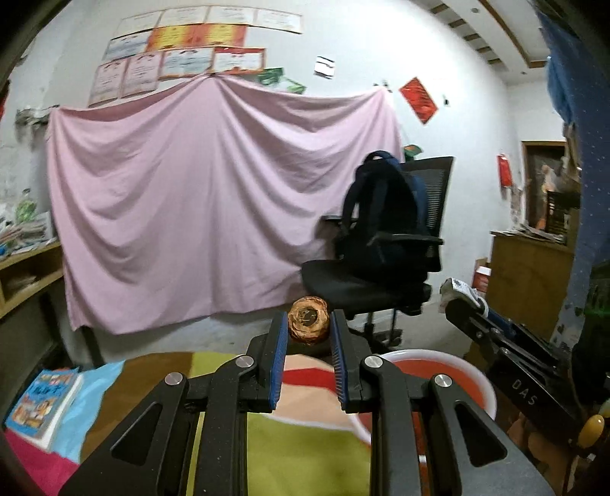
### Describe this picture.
A black gripper holds a small round brown object above a colorful striped cloth, in a room with a pink sheet hung on a white wall, certificates above it, and a black office chair with a dark backpack on it.

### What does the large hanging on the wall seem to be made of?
It seems to be made of soft fabric.

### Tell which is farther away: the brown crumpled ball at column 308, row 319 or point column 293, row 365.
Point column 293, row 365.

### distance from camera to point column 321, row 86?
About 40.9 inches.

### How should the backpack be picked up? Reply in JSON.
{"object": "backpack", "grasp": "top handle or shoulder straps", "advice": "Lift it slowly straight up, keeping the straps clear of the chair's armrests."}

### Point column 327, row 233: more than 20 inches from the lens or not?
Yes.

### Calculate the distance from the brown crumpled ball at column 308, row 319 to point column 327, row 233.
About 41.8 inches.

